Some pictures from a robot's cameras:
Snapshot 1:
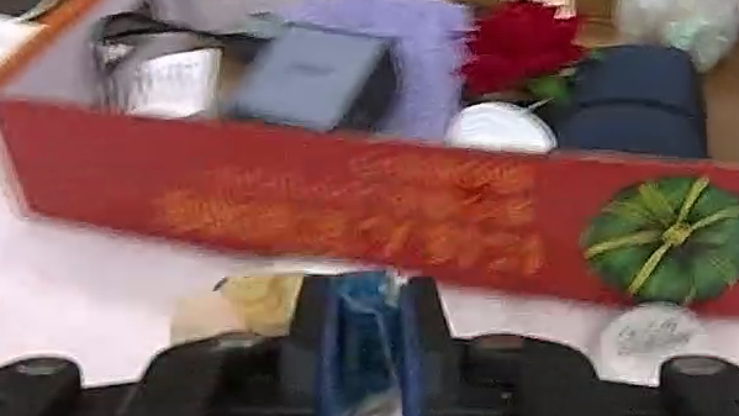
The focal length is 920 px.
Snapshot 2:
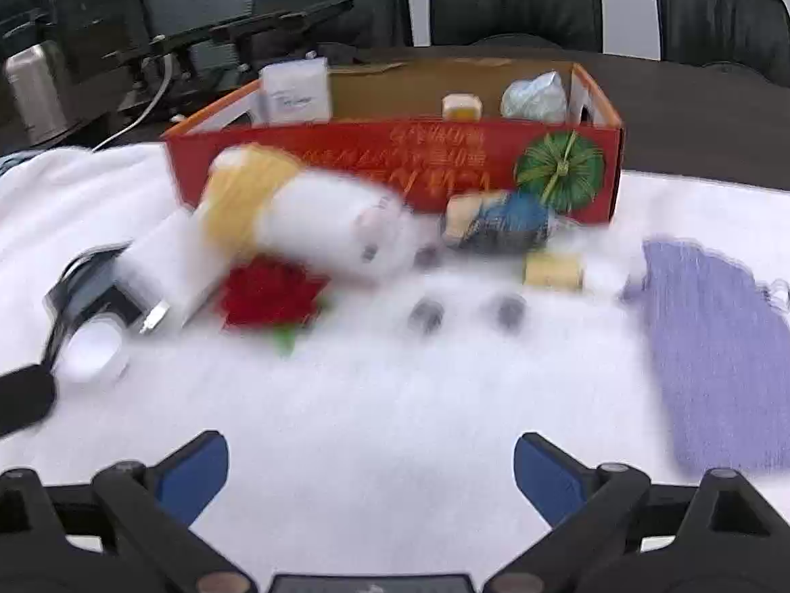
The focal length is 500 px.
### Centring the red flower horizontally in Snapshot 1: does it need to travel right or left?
left

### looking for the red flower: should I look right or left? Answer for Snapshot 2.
left

